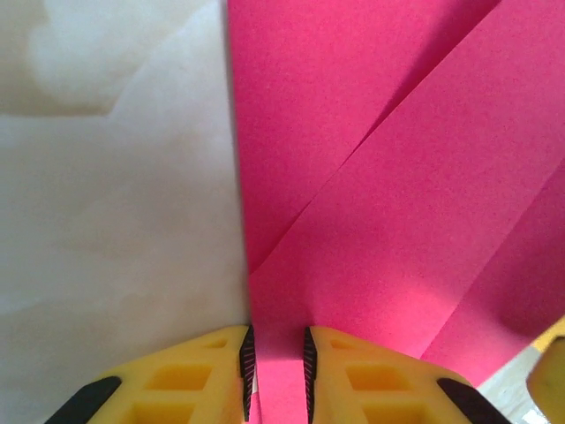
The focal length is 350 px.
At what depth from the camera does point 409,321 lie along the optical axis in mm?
111

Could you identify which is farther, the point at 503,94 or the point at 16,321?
the point at 503,94

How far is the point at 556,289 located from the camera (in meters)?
0.114

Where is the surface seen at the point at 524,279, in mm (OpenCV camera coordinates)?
(82, 21, 114)

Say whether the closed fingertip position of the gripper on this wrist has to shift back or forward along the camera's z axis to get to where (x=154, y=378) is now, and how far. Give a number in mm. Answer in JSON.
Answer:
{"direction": "back", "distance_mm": 27}

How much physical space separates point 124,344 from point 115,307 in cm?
1.0

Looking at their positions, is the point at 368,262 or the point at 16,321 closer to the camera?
the point at 16,321

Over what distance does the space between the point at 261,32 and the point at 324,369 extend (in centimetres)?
6.7

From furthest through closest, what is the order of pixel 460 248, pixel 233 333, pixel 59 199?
pixel 460 248 > pixel 233 333 > pixel 59 199

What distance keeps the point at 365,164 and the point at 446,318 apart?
68 mm

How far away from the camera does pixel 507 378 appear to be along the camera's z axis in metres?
0.182

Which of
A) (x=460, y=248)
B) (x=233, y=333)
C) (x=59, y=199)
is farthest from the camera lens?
(x=460, y=248)

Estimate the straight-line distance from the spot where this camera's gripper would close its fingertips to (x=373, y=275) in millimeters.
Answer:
32

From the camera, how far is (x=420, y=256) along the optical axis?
0.101 m

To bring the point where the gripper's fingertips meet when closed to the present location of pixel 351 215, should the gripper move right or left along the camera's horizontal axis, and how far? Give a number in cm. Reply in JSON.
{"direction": "right", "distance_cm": 1.8}

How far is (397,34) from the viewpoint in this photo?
0.238 ft

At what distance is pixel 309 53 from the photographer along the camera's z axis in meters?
0.069

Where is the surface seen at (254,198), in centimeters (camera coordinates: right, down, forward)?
(-0.5, -0.4, 7.8)

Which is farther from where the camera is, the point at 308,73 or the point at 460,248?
the point at 460,248

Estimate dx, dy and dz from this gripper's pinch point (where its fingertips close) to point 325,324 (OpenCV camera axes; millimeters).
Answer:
(13, -3, 4)

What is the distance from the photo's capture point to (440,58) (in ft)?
0.254

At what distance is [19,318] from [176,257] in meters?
0.031

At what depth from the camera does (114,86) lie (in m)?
0.059

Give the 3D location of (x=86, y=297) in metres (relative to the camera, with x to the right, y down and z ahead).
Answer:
(-0.038, 0.017, 0.070)

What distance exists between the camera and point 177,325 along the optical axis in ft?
0.267
